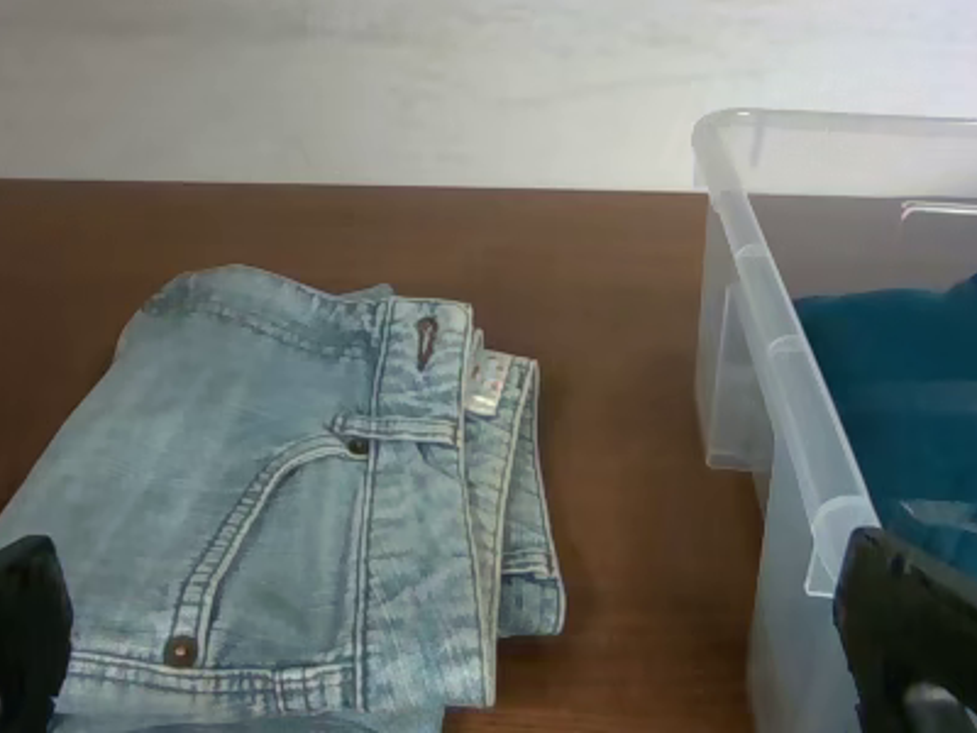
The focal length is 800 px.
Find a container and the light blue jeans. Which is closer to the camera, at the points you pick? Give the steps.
Container: pixel (865, 204), depth ~ 36.0 cm
Light blue jeans: pixel (274, 492), depth ~ 29.8 cm
Compare the depths: 29.8 < 36.0
Closer: light blue jeans
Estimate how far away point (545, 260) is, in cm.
52.9
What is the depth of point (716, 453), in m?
0.354
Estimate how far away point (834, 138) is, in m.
0.353
